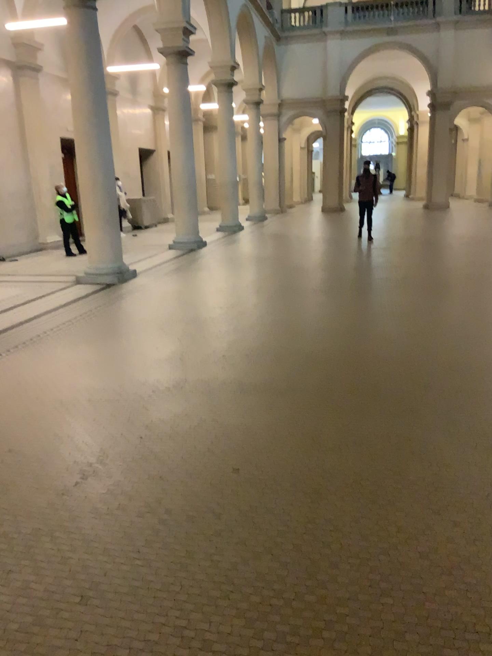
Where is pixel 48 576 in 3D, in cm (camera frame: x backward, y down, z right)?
(-217, 102, -78)

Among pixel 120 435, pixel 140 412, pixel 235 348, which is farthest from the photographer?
pixel 235 348

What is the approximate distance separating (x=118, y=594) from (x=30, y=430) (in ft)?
5.51

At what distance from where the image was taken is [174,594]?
2.06 meters

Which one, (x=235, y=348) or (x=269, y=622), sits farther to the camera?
(x=235, y=348)

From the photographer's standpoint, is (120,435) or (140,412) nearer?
(120,435)

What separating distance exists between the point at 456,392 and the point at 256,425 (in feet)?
4.81

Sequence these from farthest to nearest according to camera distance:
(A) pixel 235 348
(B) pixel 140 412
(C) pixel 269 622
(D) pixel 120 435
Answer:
(A) pixel 235 348 → (B) pixel 140 412 → (D) pixel 120 435 → (C) pixel 269 622

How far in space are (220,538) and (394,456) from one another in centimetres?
114

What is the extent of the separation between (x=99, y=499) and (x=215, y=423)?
1.01 meters

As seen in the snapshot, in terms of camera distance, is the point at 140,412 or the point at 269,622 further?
the point at 140,412

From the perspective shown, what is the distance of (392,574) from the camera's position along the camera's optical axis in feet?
6.95

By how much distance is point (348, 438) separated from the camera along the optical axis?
127 inches

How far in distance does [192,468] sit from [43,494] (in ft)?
2.49

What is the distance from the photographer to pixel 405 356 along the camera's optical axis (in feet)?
15.0

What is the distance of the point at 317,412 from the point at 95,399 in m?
1.60

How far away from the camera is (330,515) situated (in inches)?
98.3

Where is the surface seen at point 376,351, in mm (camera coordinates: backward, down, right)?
(-4707, 261, 1137)

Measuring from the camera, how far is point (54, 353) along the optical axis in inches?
195

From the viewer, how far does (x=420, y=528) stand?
238cm

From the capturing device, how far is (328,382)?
13.5 feet

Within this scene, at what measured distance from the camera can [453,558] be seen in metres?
2.19

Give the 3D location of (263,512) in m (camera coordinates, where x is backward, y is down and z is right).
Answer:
(-2.54, 0.89, 0.09)
